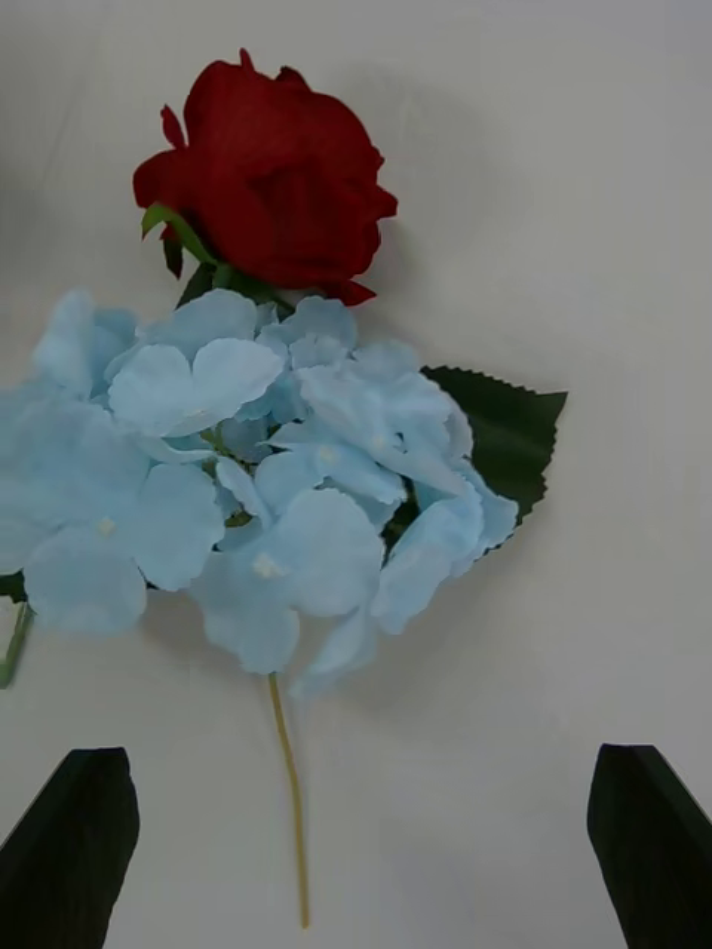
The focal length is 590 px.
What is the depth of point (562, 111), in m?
0.21
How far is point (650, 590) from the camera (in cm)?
22.4
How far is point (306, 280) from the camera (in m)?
0.21
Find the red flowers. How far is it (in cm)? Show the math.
Position in the image: (275, 169)
Edge pixels: (229, 263), (335, 98)
Size in the image = sqrt((335 - 229)^2 + (263 - 98)^2) = 196 px
True size ≈ 6.1 cm
Depth = focal length * true size / size in the image = 590 * 6.1 / 196 = 18.4 cm
